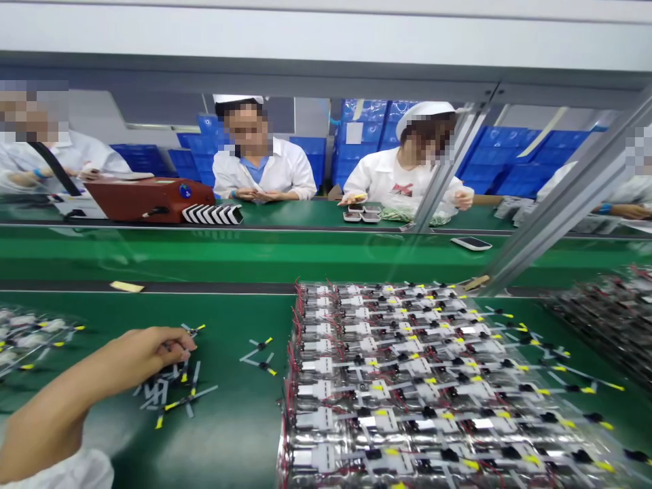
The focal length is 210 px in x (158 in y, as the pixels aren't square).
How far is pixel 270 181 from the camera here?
1.069m

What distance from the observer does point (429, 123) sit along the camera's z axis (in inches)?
29.27

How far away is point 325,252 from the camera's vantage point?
4.281 feet

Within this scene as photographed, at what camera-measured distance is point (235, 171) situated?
3.518 ft

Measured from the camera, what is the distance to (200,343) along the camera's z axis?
1.081ft

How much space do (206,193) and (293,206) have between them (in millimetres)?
499

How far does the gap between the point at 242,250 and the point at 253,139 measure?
0.695m

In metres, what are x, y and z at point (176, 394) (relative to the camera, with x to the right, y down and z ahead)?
(-0.196, 0.259, 0.264)

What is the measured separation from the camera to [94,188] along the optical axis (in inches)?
24.64

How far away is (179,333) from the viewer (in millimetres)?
277

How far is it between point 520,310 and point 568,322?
70 millimetres

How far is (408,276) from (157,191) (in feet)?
3.335

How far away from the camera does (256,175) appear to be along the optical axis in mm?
1090

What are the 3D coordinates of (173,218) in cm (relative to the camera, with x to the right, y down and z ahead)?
(-51.2, -11.4, 69.9)

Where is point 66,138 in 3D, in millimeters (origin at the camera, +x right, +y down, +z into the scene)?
(-1028, -555, 812)

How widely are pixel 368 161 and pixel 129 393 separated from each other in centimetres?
115.9

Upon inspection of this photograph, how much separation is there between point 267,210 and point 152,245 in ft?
1.759

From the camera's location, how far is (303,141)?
3116mm
